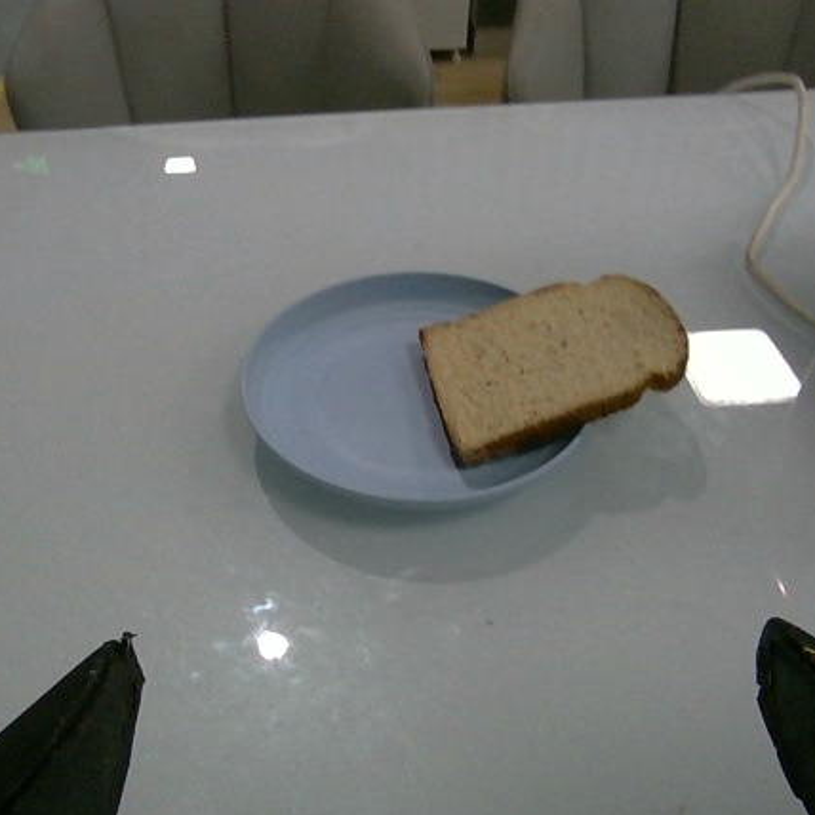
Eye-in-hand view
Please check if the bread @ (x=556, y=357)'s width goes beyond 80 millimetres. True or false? True
